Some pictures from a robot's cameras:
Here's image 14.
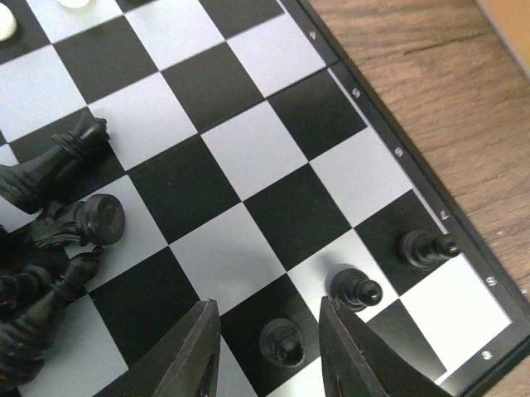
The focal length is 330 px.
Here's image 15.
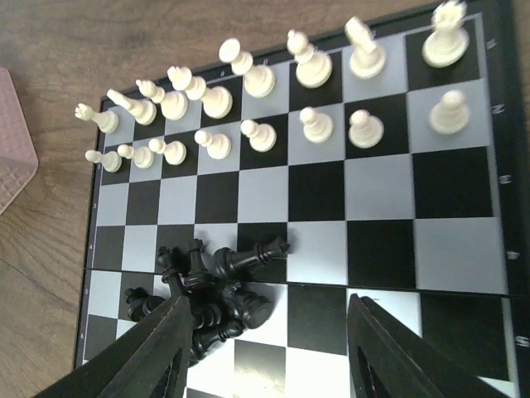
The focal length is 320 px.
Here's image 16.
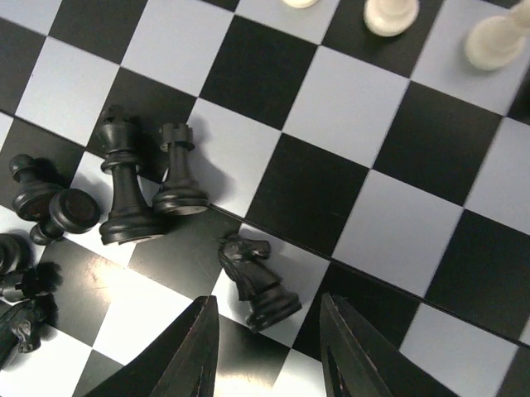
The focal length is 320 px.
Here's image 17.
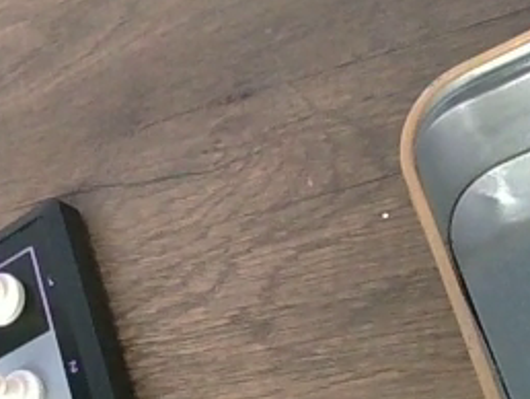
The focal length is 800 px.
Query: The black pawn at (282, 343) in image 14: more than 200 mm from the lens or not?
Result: no
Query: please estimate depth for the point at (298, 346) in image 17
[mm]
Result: 234 mm
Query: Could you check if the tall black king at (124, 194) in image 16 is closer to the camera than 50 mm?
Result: no
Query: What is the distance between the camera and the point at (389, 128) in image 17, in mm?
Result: 250 mm
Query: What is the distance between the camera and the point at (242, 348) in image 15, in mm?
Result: 177 mm
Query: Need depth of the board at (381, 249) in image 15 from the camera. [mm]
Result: 153 mm
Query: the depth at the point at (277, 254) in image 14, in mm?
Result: 122 mm
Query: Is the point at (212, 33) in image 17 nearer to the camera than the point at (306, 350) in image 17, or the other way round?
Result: the point at (306, 350) in image 17
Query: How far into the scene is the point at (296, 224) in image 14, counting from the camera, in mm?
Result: 125 mm
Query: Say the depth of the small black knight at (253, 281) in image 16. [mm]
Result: 97 mm
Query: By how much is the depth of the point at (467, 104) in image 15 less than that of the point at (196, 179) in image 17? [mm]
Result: 123 mm
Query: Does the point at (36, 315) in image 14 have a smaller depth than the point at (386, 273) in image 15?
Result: yes
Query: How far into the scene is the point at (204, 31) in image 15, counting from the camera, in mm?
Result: 251 mm
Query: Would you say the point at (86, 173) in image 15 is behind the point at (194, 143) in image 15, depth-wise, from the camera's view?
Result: yes
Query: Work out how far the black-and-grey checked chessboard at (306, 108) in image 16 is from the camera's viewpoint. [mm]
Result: 107 mm
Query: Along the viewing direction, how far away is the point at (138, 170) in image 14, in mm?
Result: 123 mm
